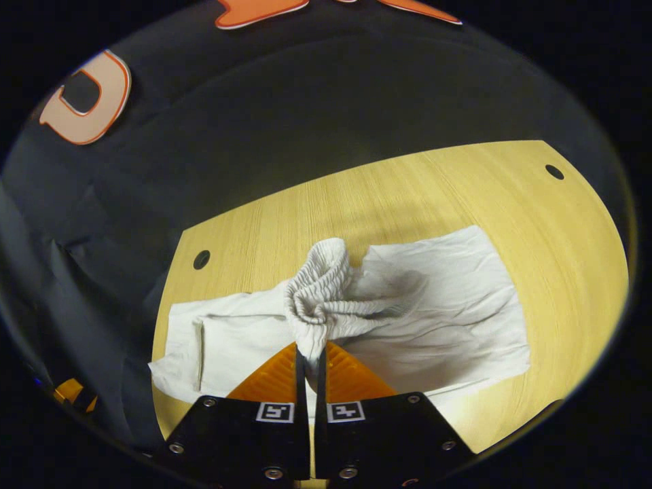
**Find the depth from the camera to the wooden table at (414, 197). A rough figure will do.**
0.42 m.

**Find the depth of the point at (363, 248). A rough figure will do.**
0.39 m.

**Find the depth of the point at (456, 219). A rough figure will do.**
0.35 m.

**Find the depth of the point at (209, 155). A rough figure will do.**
0.34 m.

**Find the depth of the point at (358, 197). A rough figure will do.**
0.47 m.

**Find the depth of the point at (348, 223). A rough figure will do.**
0.43 m.

